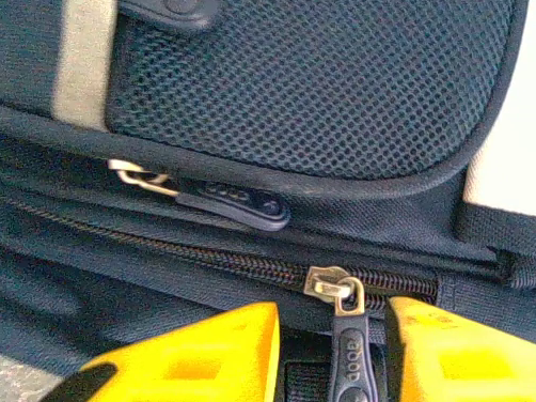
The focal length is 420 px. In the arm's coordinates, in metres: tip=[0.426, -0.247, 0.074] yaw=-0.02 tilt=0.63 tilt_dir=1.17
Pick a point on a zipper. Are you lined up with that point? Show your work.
Zipper: at (284, 274)
Spot straight below the gripper: (311, 302)
Error right in the image ≈ -0.007 m
Error up in the image ≈ 0.008 m
Image right, in the arm's axes = (cos(yaw), sin(yaw)) = (cos(-0.02), sin(-0.02)) = (1.000, -0.020)
Image up, in the arm's axes = (-sin(yaw), cos(yaw)) = (0.020, 1.000)
Move = error right * image right + error up * image up = -0.007 * (1.000, -0.020) + 0.008 * (0.020, 1.000) = (-0.007, 0.008) m
New position = tip + move = (0.426, -0.247) + (-0.007, 0.008) = (0.419, -0.239) m
Length of the move = sqrt((-0.007)^2 + 0.008^2) = 0.011 m
Lined up (within 0.02 m)? 0.011 < 0.02, so yes
